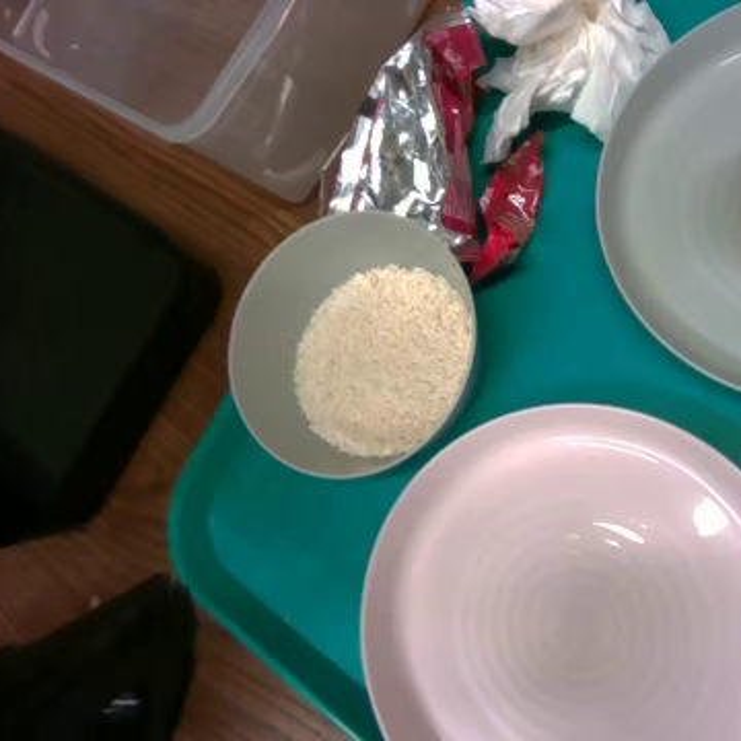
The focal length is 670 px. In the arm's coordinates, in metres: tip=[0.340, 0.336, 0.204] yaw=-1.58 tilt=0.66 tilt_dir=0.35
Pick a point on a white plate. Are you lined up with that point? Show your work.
White plate: at (585, 544)
Where the gripper would land if it went straight down: (598, 533)
Error right in the picture ~ -0.006 m
Error up in the picture ~ -0.005 m
Picture right, in the arm's axes = (cos(yaw), sin(yaw)) = (cos(-1.58), sin(-1.58)) = (-0.009, -1.000)
Picture up, in the arm's axes = (-sin(yaw), cos(yaw)) = (1.000, -0.009)
Move = error right * picture right + error up * picture up = -0.006 * (-0.009, -1.000) + (-0.005) * (1.000, -0.009) = (-0.005, 0.006) m
New position = tip + move = (0.340, 0.336) + (-0.005, 0.006) = (0.335, 0.342) m
Distance to move = sqrt((-0.005)**2 + 0.006**2) = 0.008 m
Lined up (within 0.02 m)? 0.008 < 0.02, so yes
